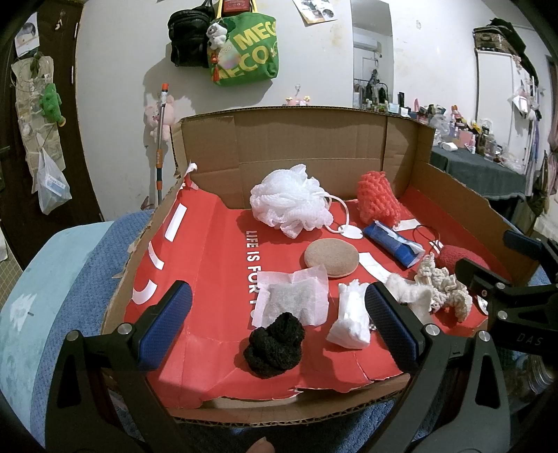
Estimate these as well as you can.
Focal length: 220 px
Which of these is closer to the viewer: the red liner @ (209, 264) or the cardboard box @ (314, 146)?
The red liner
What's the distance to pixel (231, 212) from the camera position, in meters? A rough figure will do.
0.29 m
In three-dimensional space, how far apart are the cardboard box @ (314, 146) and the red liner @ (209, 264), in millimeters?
194 mm
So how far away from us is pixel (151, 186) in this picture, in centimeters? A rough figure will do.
116 cm
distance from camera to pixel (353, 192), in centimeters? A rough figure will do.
31 cm
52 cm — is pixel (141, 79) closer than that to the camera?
Nope
